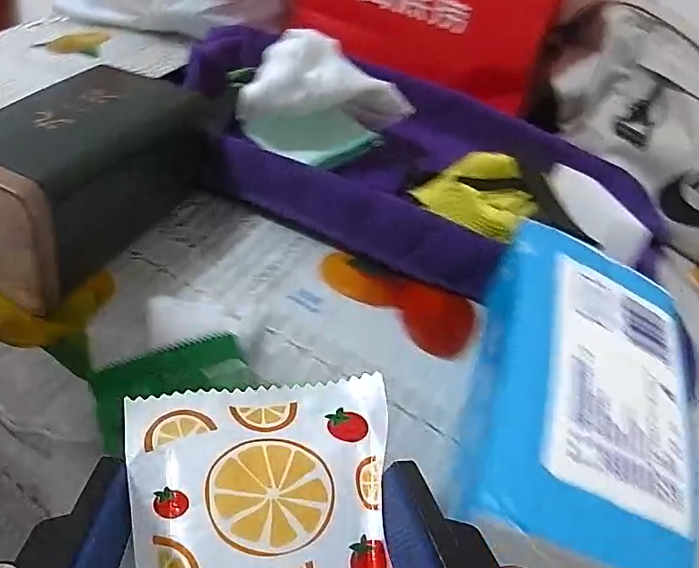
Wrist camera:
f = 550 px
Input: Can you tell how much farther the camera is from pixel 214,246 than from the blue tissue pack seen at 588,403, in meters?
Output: 0.098
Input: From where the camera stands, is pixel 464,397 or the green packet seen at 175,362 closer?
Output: green packet seen at 175,362
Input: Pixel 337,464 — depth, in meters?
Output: 0.118
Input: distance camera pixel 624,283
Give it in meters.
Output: 0.230
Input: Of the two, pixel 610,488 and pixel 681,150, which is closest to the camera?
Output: pixel 610,488
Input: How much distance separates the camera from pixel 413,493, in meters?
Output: 0.098
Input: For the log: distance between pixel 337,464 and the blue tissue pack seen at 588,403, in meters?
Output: 0.098
